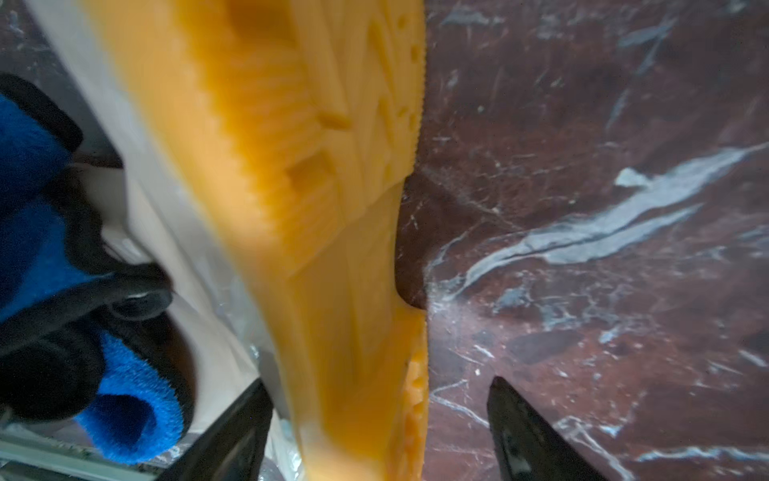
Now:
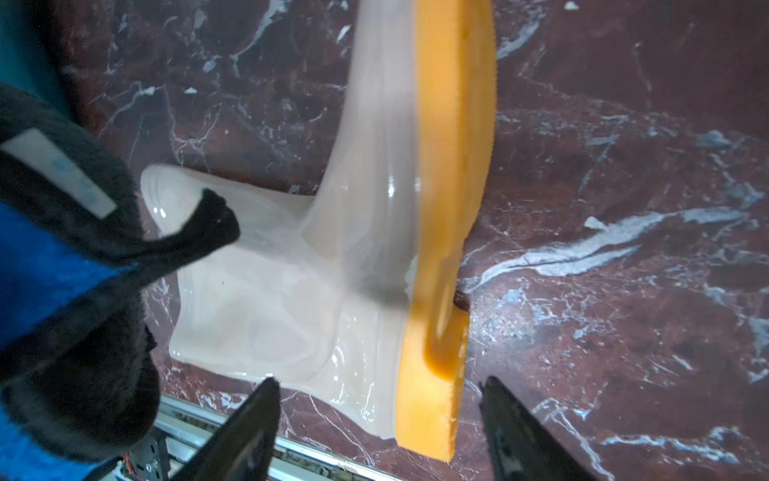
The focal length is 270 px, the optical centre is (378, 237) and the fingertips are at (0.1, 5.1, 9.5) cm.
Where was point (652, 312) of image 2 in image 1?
[714, 297]
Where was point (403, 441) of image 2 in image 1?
out of view
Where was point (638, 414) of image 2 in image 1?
[686, 425]
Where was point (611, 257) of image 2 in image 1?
[656, 226]
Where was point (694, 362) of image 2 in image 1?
[767, 357]
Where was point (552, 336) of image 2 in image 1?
[569, 342]
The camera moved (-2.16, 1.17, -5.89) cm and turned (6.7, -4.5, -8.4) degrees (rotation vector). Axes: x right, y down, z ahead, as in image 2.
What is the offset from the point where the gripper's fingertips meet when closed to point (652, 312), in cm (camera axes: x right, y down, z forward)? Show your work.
Match in image 1: (714, 297)
Lens distortion: small
Without the rotation = (714, 297) rotated by (-6.7, 4.5, 8.4) degrees = (776, 399)
Disparity in x = 776 - 652 = 124 px
Pixels from centre = 776 - 378 = 398 px
Depth = (focal length × move right - pixels from centre × move ahead) / disparity = (270 × (-2.16) - 398 × (-5.89)) / 124 = (-583.2 - (-2344.22)) / 124 = 1761.02 / 124 = 14.2 cm
Right of the camera ≈ 14.4 cm
Down from the camera ≈ 3.7 cm
Offset = (right, down, depth) - fingertips = (14.4, 3.7, 14.2) - (0.1, 5.1, 9.5) = (14.3, -1.4, 4.7) cm
Is that point where the fingertips would close? no
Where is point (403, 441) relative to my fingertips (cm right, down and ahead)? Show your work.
Match in image 1: out of view, so can't triangulate
Estimated depth ≈ 14.1 cm
Right of the camera ≈ 1.3 cm
Down from the camera ≈ 10.0 cm
Offset = (right, down, depth) - fingertips = (1.3, 10.0, 14.1) - (0.1, 5.1, 9.5) = (1.2, 4.9, 4.6) cm
Is that point where the fingertips would close? no
